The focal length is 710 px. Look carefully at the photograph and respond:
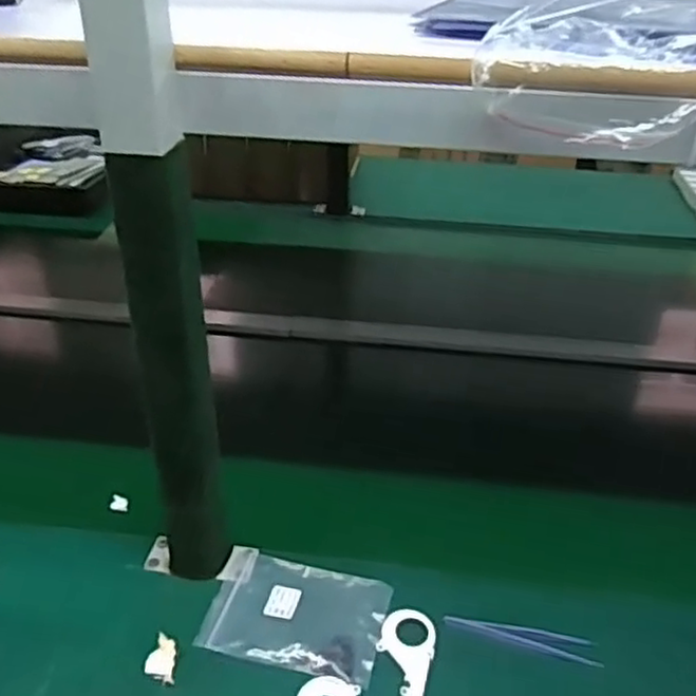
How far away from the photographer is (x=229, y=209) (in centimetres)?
132.3

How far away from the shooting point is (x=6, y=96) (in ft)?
1.597

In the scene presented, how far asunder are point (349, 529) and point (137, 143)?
0.923 m

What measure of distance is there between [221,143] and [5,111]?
1008mm

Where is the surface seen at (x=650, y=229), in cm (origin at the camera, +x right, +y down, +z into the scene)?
(64.3, -25.2, 150.3)

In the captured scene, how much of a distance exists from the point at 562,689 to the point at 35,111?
0.586 metres

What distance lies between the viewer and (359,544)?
126.5 centimetres

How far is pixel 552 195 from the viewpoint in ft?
5.064

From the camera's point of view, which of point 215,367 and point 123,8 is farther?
point 215,367

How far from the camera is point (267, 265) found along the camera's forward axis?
1605mm

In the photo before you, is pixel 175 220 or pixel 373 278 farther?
pixel 373 278

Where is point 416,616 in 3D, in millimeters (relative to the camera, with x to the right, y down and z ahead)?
(60, 233, 626)

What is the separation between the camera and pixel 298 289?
64.28 inches

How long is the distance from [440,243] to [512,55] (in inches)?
48.17

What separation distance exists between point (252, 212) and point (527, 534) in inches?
31.17

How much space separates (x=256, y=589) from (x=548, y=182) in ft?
3.869

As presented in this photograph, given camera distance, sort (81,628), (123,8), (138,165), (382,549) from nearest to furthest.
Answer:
(123,8), (138,165), (81,628), (382,549)

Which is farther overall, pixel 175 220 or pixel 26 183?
pixel 26 183

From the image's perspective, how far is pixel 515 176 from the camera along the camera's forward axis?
154.7 cm

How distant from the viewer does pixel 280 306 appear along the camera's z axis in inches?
64.20

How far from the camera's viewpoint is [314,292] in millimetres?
1644

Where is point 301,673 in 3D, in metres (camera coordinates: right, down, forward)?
(-0.037, 0.262, 0.583)

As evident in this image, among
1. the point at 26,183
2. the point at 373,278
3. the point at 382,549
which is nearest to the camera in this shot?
the point at 382,549
